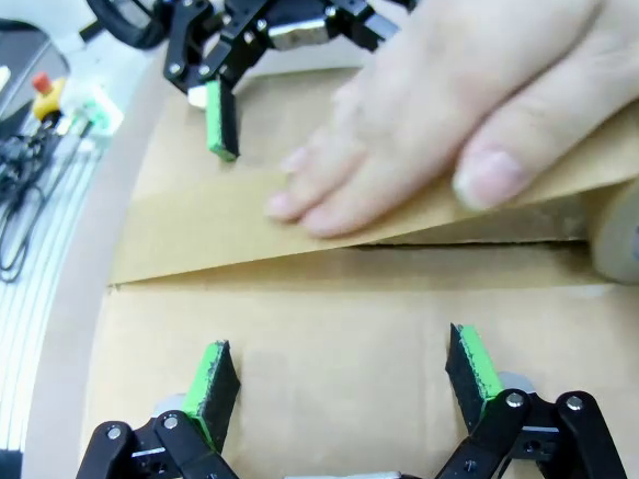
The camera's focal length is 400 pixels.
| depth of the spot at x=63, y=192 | 553 mm |
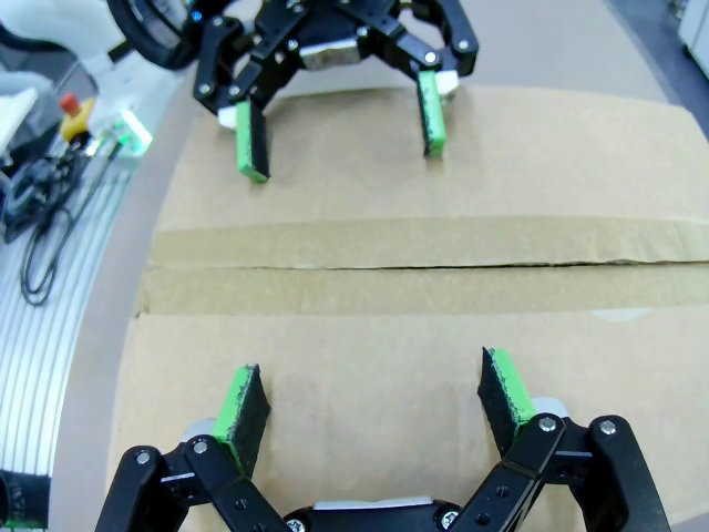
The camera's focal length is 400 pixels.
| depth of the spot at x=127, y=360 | 173 mm |
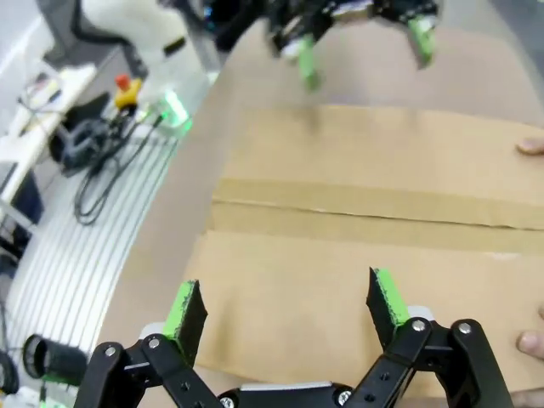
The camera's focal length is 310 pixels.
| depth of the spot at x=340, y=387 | 85 mm |
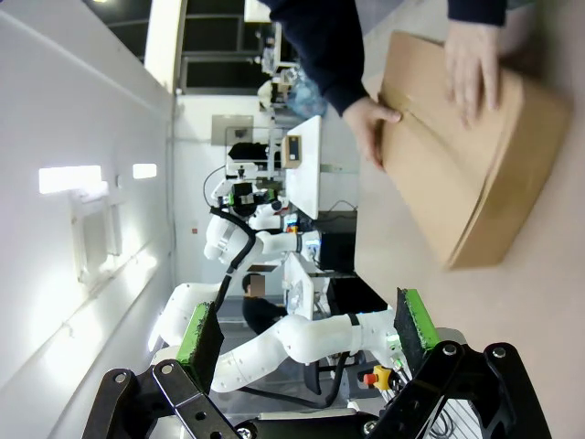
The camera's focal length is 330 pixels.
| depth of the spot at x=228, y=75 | 5155 mm |
